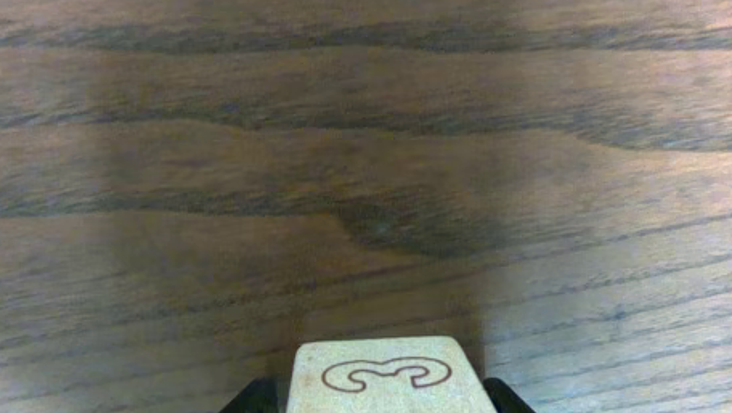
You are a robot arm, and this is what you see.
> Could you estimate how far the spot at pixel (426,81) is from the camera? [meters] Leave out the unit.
0.088
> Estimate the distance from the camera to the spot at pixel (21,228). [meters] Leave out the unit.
0.087
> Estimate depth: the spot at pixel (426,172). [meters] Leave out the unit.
0.091
